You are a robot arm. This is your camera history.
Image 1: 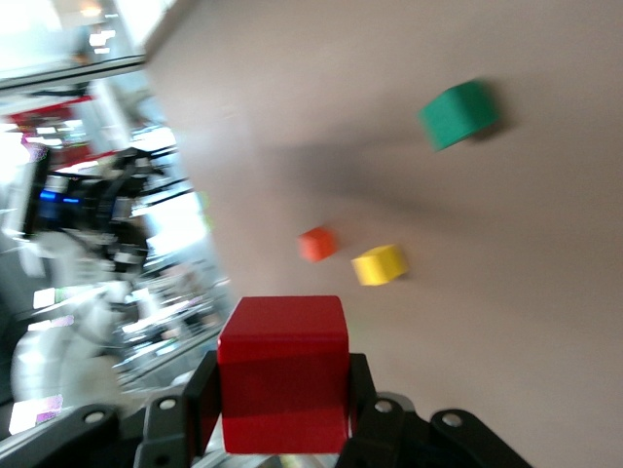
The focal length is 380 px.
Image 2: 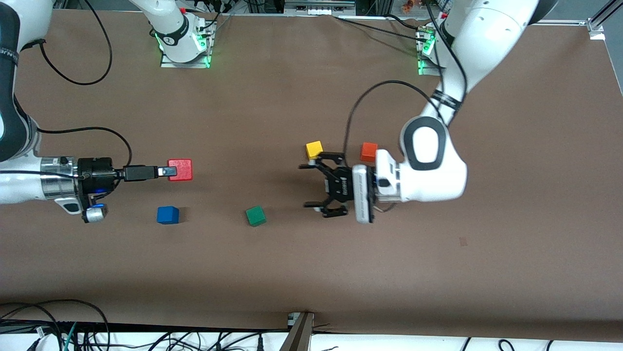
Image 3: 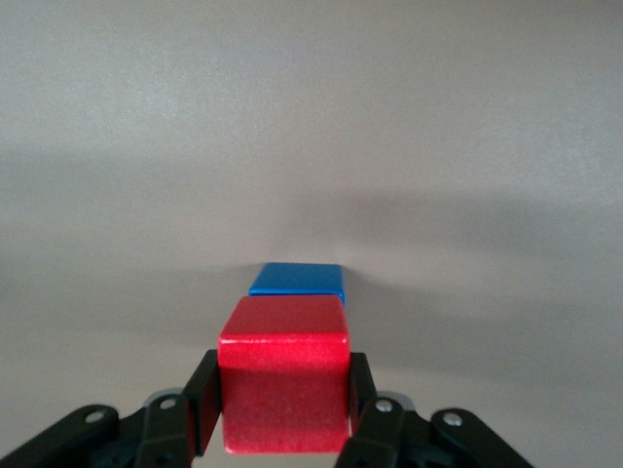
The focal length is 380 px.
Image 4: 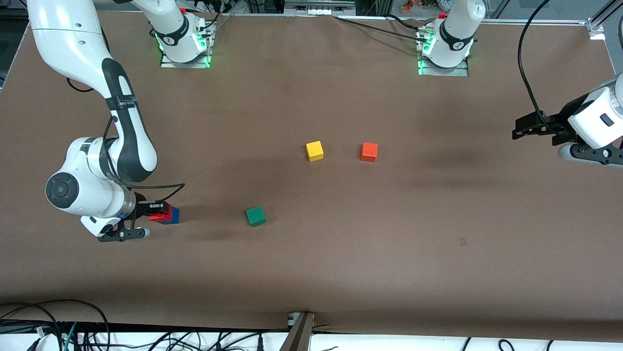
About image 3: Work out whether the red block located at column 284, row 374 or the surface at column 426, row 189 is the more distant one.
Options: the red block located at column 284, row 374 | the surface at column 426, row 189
the surface at column 426, row 189
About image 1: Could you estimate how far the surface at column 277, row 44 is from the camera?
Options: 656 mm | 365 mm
656 mm
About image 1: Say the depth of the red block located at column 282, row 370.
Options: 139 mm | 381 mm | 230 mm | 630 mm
139 mm
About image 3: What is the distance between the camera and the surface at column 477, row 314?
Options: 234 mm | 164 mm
234 mm
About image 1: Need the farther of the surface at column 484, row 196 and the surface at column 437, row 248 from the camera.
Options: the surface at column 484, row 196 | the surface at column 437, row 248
the surface at column 437, row 248
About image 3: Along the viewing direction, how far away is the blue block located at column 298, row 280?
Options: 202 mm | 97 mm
202 mm
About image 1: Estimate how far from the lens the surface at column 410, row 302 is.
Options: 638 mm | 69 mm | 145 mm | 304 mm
638 mm
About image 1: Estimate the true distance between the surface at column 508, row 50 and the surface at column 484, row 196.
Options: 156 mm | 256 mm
156 mm
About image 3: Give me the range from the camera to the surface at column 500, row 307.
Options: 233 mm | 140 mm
233 mm
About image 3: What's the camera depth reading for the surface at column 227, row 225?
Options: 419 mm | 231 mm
231 mm
